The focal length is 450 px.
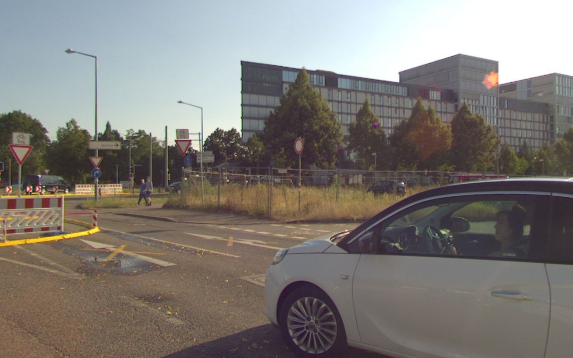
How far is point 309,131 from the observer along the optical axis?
5044 centimetres

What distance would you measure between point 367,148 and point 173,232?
50.1 metres

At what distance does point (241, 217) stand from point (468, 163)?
58.3 m

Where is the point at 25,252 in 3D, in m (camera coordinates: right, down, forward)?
(-5.80, 1.57, 10.07)

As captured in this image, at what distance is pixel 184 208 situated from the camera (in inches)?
883

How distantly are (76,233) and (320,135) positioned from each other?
126 ft

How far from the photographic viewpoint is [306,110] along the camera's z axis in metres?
52.0

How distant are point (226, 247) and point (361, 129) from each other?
49.5 meters

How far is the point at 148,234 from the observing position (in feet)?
44.6

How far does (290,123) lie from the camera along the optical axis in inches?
2019

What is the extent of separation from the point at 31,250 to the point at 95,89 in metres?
21.9

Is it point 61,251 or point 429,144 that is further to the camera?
point 429,144

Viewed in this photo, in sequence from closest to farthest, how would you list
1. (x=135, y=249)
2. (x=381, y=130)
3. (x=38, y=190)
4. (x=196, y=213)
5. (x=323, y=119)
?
(x=135, y=249) < (x=196, y=213) < (x=38, y=190) < (x=323, y=119) < (x=381, y=130)

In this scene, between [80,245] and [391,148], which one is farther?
[391,148]

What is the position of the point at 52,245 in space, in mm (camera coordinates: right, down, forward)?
(-5966, 1654, 11592)

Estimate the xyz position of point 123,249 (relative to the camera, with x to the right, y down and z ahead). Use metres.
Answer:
(-3.70, 1.56, 10.33)

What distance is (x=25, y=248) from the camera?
36.4 ft

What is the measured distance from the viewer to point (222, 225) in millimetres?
16585

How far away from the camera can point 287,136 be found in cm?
4998

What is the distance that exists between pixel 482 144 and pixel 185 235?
63.8 m

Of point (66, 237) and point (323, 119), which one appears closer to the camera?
point (66, 237)

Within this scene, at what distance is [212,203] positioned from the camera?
20.8m

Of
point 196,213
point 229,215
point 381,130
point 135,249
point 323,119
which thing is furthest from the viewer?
point 381,130
